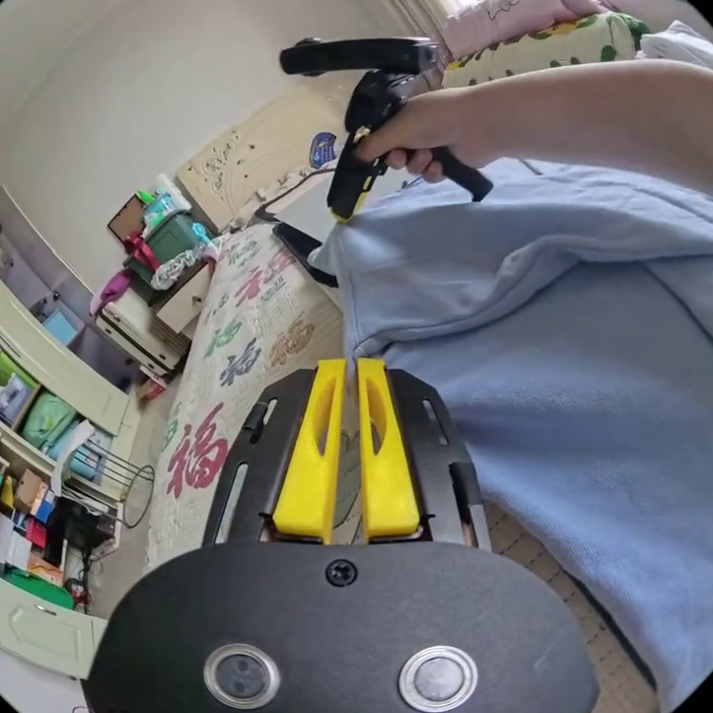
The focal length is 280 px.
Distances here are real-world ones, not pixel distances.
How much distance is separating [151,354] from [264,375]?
207.6 centimetres

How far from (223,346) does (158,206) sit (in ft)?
5.818

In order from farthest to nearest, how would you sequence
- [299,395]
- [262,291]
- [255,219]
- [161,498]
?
[255,219] > [262,291] > [161,498] > [299,395]

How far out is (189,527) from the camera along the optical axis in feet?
0.728

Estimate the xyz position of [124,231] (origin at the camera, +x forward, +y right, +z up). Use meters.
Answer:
(1.555, -1.798, 0.976)

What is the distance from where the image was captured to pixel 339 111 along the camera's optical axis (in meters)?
1.653

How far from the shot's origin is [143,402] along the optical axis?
79.78 inches

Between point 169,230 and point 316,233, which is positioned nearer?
point 316,233

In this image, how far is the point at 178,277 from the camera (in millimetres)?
1484

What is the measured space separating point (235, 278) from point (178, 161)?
173.8 centimetres

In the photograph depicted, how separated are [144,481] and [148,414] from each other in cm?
73.3

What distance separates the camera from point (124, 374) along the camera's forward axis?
217.2 centimetres

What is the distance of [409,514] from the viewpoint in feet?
0.204

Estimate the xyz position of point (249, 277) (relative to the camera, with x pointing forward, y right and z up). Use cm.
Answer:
(70.4, -29.4, 21.6)

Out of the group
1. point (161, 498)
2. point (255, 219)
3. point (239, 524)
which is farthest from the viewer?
point (255, 219)

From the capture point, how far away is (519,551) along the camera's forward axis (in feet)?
0.355

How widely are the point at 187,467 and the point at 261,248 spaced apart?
79.6 centimetres

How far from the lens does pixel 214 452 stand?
0.287 meters

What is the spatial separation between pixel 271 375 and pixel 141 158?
2.415 meters

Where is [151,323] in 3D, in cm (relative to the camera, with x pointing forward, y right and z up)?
(173.4, -154.4, 24.5)

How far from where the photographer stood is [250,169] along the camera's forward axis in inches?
66.12

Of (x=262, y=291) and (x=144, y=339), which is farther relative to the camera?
(x=144, y=339)

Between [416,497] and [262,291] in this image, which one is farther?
[262,291]
